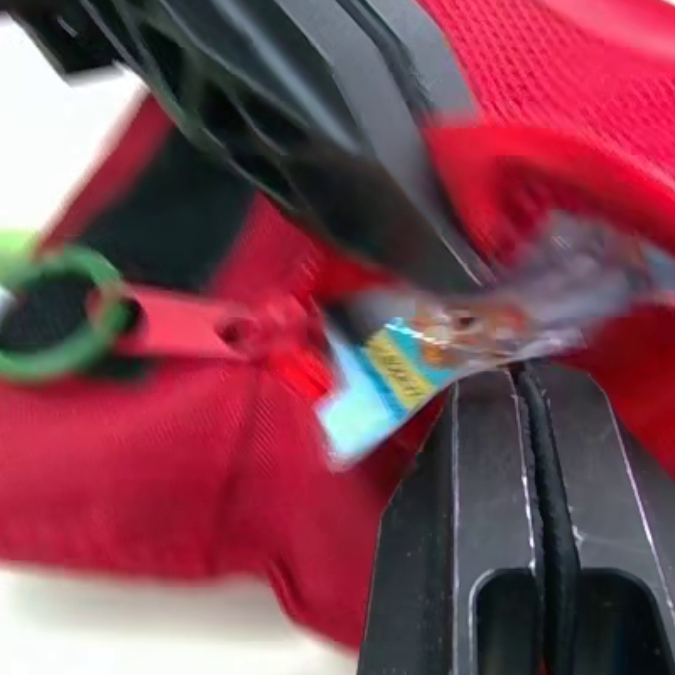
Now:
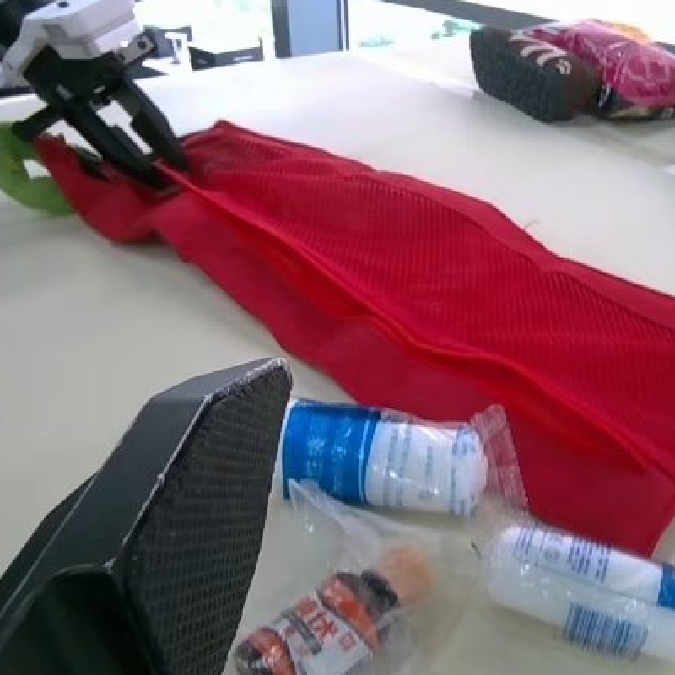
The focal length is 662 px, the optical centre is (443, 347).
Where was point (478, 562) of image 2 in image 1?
out of view
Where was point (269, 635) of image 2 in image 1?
out of view
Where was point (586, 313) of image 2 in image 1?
out of view
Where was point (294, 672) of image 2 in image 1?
out of view
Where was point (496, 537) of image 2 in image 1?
out of view
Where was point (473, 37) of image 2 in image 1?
out of view
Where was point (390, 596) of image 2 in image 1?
out of view
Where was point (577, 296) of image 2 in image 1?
out of view
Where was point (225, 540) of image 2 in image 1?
on the gripper
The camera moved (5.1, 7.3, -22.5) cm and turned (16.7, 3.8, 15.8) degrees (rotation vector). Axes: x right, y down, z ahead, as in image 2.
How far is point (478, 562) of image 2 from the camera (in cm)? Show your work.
Same point in image 1: out of view, so can't triangulate
Estimated depth ≈ 23.0 cm
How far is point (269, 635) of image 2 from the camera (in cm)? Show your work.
Same point in image 1: out of view, so can't triangulate
Estimated depth ≈ 18.6 cm
